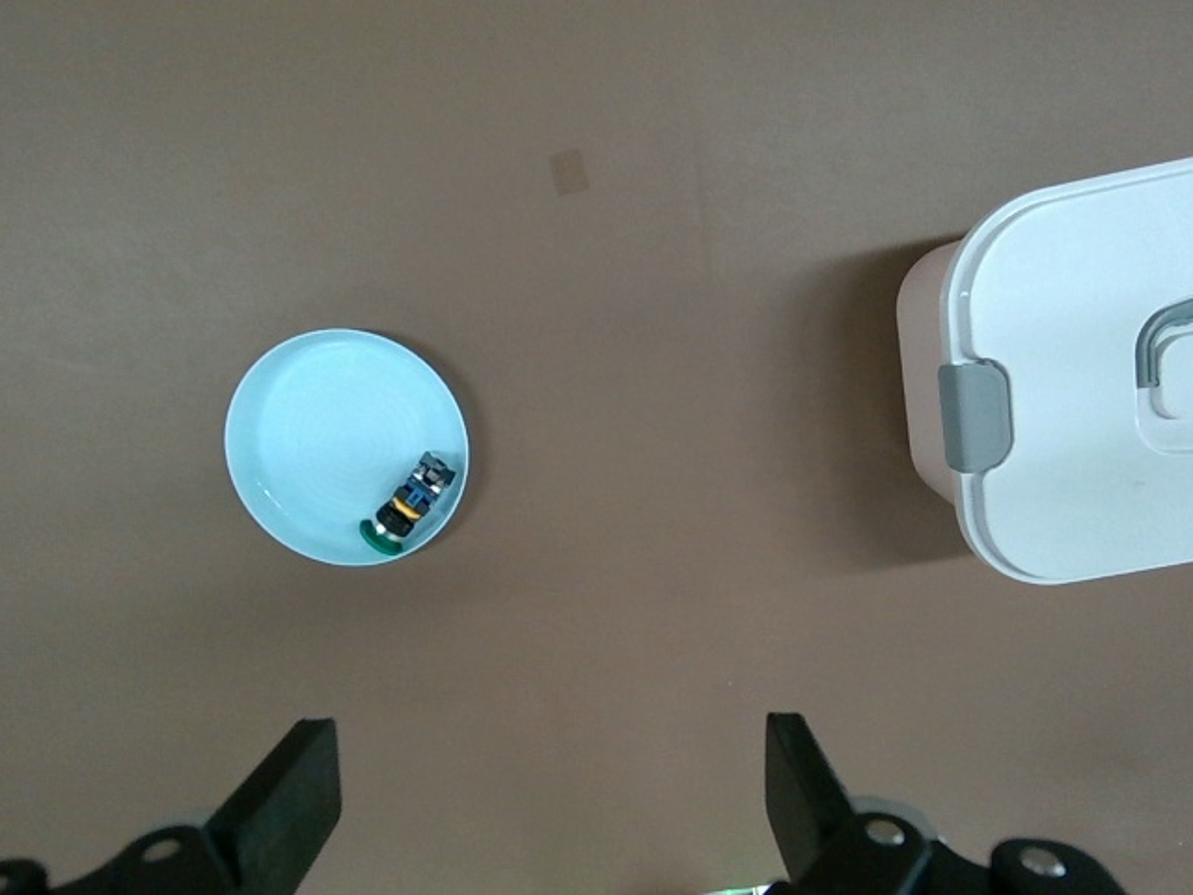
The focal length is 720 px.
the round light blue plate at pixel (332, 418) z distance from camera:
56.4 cm.
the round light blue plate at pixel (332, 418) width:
18.7 cm.
